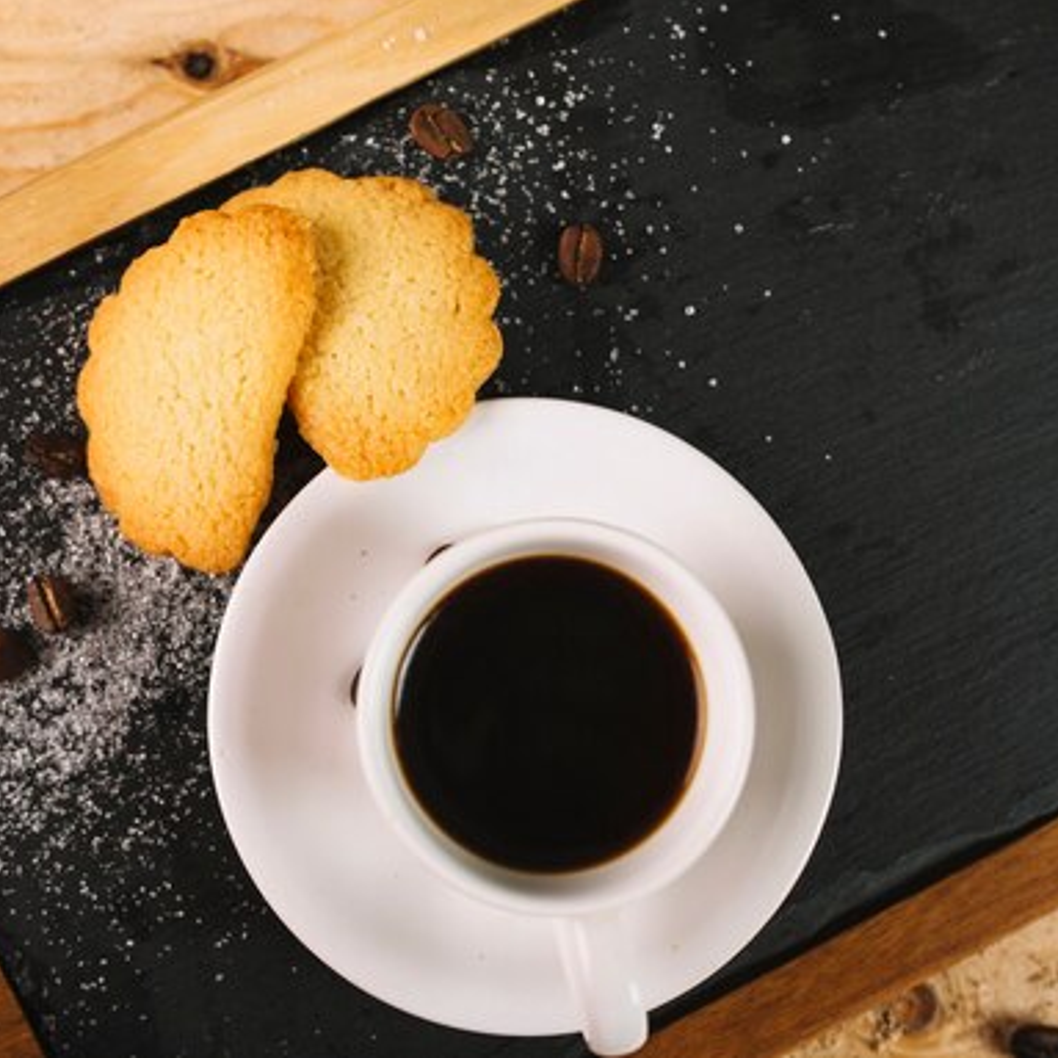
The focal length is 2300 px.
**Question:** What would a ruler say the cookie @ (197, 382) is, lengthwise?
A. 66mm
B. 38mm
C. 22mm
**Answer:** A.

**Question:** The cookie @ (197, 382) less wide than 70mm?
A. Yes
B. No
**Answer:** A.

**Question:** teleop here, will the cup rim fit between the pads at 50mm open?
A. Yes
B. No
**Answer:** B.

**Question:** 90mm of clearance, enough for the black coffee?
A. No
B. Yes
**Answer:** B.

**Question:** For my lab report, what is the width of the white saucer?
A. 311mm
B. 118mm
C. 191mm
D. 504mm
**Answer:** B.

